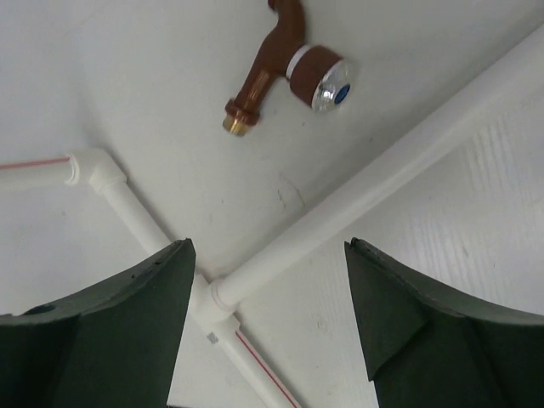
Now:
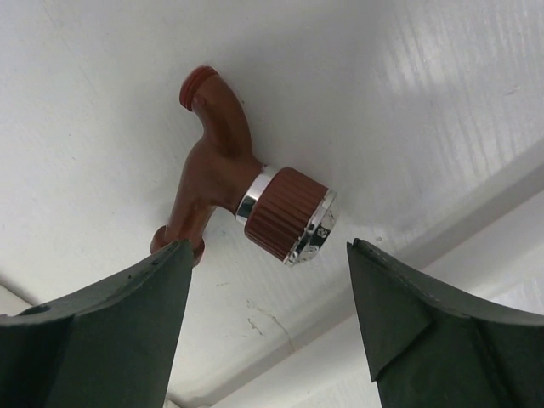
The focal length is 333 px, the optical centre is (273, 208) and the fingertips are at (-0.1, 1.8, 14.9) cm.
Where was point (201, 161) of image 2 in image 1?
[270, 42]
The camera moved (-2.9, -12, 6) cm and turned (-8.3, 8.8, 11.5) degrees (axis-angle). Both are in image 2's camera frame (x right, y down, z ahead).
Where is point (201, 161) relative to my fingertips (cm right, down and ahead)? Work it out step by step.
Match in image 1: (270, 42)
Lens distortion: small
Without the rotation = (270, 42) rotated by (8.3, -8.8, -11.5) degrees = (174, -18)
Disparity in y = -18 - 161 = -179 px
Pixels from centre = -18 - 208 = -226 px
Depth = (focal length * move down - pixels from centre * move ahead) / disparity = (333 * (-12) - (-226) * 6) / (-179) = (-3996 - (-1356)) / (-179) = -2640 / (-179) = 14.7 cm
Right of the camera = (x - centre x) * depth / focal length = (201 - 273) * 14.7 / 333 = -3.2 cm
Down from the camera = (y - centre y) * depth / focal length = (161 - 208) * 14.7 / 333 = -2.1 cm
Offset = (right, down, depth) - fingertips = (-3.2, -2.1, 14.7) - (-0.1, 1.8, 14.9) = (-3.1, -3.9, -0.2) cm
Would closing now pinch that exact spot? no
